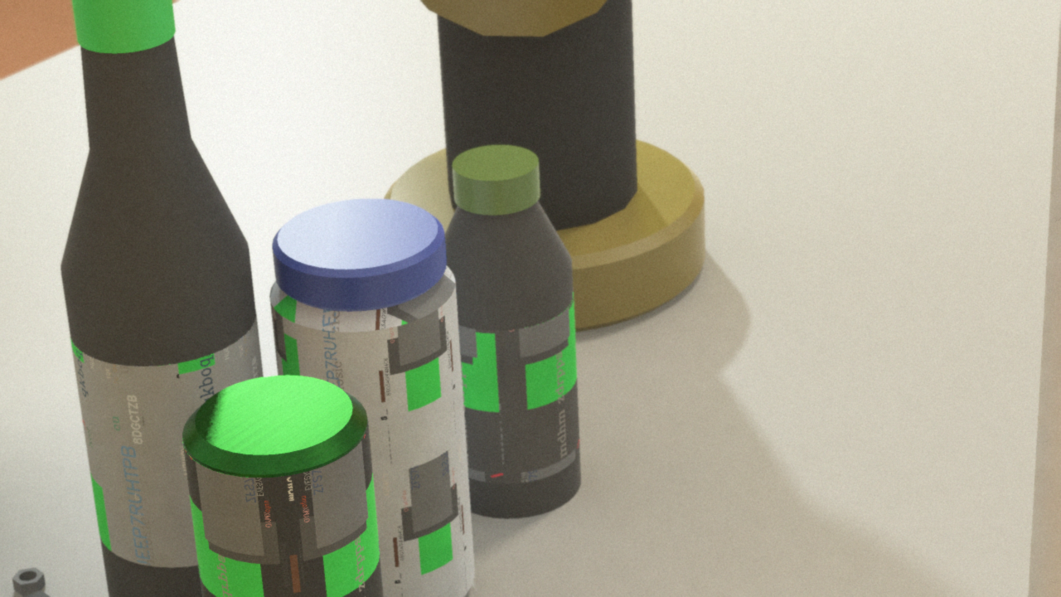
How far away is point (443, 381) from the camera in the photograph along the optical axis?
0.814 metres

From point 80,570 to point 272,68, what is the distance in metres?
0.467

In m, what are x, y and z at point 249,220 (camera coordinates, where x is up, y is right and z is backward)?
(0.035, -0.128, -1.142)

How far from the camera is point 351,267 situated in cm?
78.6

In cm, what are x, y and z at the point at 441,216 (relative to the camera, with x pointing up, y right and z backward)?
(3.4, -3.8, -105.6)

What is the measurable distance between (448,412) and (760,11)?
57.8 cm

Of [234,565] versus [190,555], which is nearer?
[234,565]

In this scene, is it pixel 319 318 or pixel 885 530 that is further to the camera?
pixel 885 530

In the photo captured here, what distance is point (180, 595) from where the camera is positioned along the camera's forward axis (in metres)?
0.824

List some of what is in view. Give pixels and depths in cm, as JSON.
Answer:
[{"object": "jar", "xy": [397, 360], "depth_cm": 79.7}]

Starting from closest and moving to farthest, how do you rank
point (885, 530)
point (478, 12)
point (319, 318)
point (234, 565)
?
point (234, 565)
point (319, 318)
point (885, 530)
point (478, 12)

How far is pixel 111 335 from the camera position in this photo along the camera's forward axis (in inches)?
30.76

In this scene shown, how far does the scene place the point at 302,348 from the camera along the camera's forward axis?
800mm

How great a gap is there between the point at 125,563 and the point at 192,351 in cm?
8.6

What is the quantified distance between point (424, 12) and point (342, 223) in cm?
56.8

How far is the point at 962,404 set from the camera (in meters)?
0.967

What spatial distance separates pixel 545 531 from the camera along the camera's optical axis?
90.1 cm

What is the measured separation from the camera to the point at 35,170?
3.947 ft
